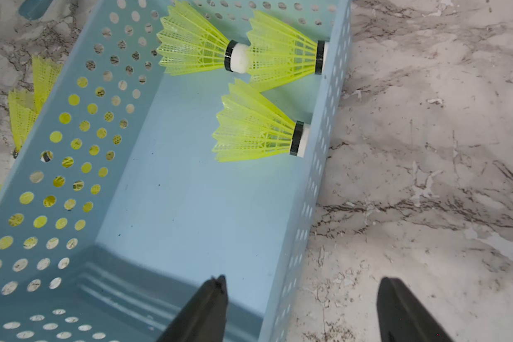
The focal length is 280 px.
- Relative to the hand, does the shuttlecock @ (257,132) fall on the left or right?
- Left
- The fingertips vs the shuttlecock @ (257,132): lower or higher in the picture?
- Lower
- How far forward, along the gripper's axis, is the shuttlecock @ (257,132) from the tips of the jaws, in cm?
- About 12.1 centimetres
